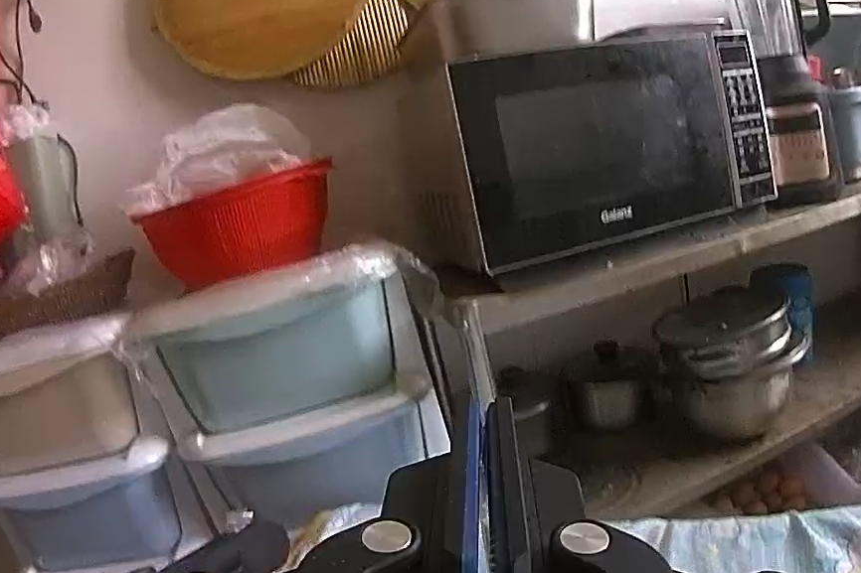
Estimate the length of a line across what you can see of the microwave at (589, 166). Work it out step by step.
Real size ≈ 25.4 cm
Endpoints: (575, 46), (599, 247)
Apparent size = √((599 − 575)² + (247 − 46)²) = 202 px
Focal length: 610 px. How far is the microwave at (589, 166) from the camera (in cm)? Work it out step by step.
Distance = focal length × real size ÷ apparent size = 610 × 25.4 ÷ 202 = 76.7 cm
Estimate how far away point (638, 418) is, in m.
1.022
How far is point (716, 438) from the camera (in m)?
0.909
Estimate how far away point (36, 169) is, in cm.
79.3
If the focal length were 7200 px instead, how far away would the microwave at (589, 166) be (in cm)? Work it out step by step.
Distance = focal length × real size ÷ apparent size = 7200 × 25.4 ÷ 202 = 905.3 cm
